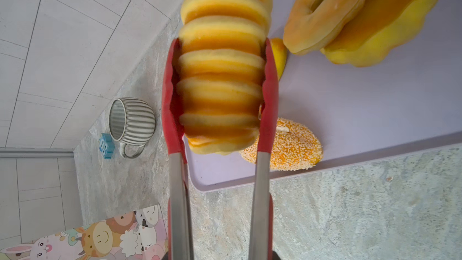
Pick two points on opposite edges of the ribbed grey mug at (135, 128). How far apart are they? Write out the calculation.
True size: about 10.6 cm
Opposite edges: (109, 128), (154, 128)
Size in pixels = 154 - 109 = 45 px
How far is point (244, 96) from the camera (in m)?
0.101
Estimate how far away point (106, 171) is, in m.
0.612
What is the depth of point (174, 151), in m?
0.091
